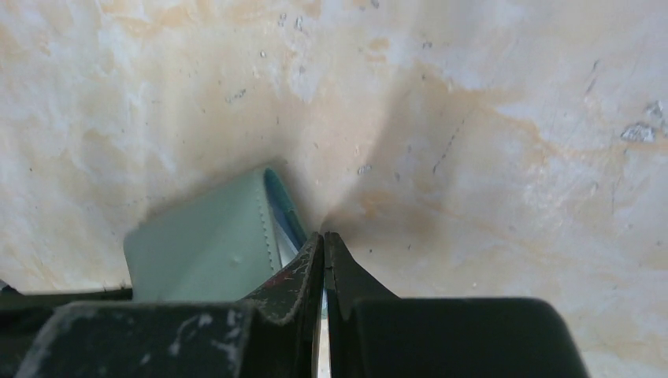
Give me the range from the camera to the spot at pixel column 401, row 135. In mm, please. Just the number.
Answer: 125
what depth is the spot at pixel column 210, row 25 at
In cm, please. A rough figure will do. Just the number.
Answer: 14
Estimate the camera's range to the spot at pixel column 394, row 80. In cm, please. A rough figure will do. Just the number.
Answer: 12
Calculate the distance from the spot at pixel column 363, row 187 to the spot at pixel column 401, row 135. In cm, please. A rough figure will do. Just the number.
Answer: 3
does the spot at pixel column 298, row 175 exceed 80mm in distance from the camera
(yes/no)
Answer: Yes.
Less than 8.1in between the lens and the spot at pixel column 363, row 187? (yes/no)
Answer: Yes.
